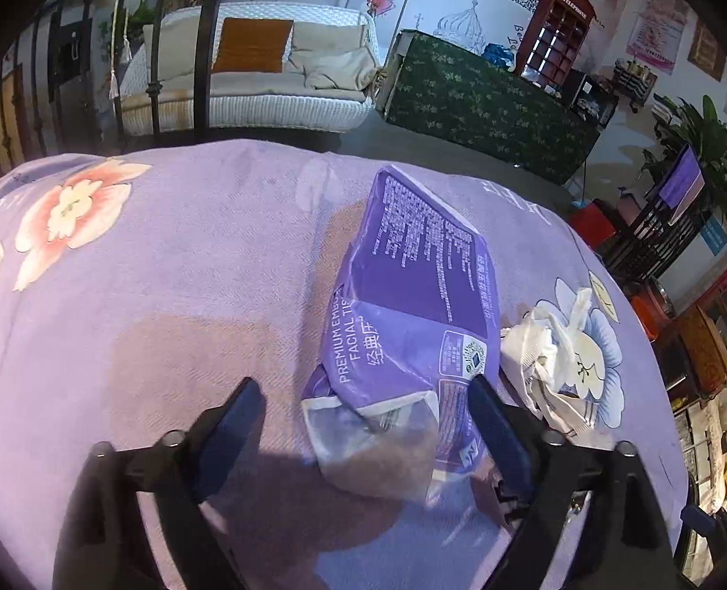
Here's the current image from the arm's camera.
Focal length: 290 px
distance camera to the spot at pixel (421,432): 11.6 centimeters
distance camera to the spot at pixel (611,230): 112.0 centimeters
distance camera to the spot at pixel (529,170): 207.0 centimeters
